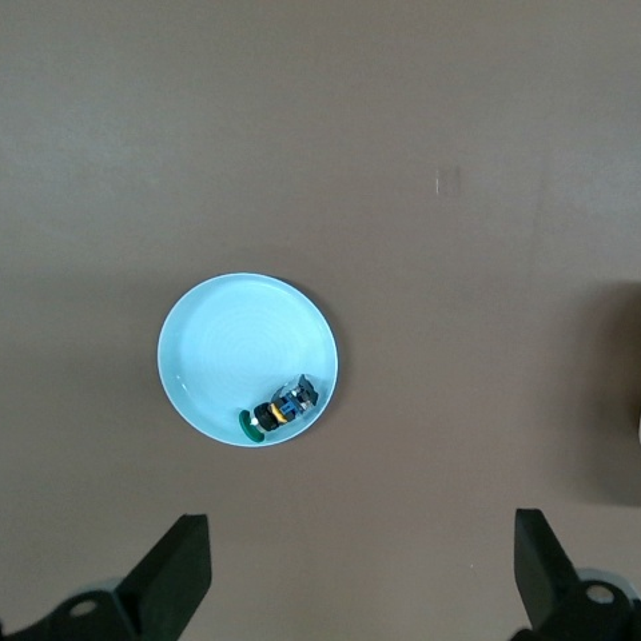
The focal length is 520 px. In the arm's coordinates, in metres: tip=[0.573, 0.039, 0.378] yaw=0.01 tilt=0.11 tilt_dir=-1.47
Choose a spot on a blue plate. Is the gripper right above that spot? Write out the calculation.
Blue plate: pixel (243, 333)
Spot straight below the gripper: (384, 313)
Error right in the picture ≈ -0.149 m
Error up in the picture ≈ -0.018 m
Picture right, in the arm's axes = (cos(yaw), sin(yaw)) = (cos(0.01), sin(0.01)) = (1.000, 0.010)
Picture up, in the arm's axes = (-sin(yaw), cos(yaw)) = (-0.010, 1.000)
Move = error right × picture right + error up × picture up = -0.149 × (1.000, 0.010) + (-0.018) × (-0.010, 1.000) = (-0.149, -0.019) m
Goal = tip + move = (0.573, 0.039) + (-0.149, -0.019) = (0.424, 0.020) m
Length of the move = √((-0.149)² + (-0.019)²) = 0.150 m
Lined up (within 0.02 m)? 0.150 ≥ 0.02, so no
